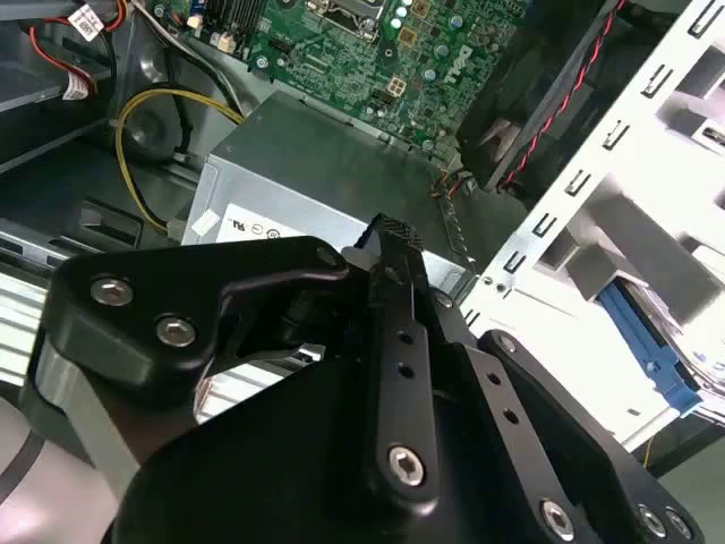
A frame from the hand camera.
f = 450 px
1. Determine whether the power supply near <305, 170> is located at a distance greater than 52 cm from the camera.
no
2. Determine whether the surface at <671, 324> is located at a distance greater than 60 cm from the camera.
no
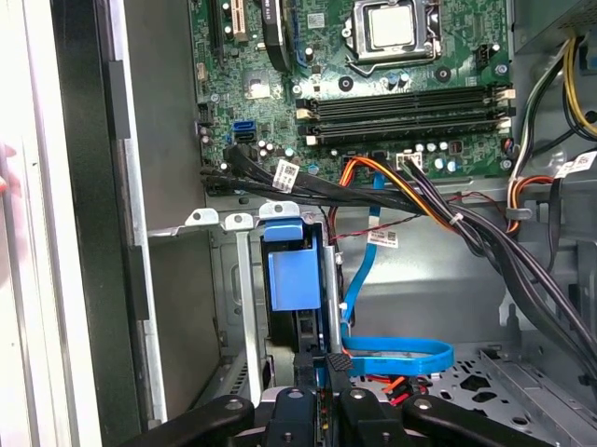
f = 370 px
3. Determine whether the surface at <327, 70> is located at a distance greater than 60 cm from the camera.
no
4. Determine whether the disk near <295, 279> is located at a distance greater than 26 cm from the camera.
no
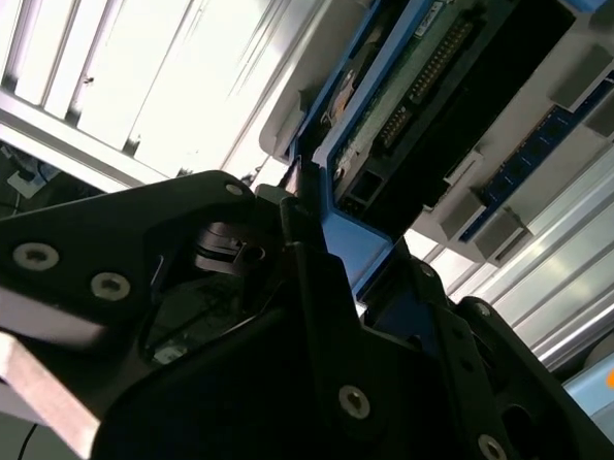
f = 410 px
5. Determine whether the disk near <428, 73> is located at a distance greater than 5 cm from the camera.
yes
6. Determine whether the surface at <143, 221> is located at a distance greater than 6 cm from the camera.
yes
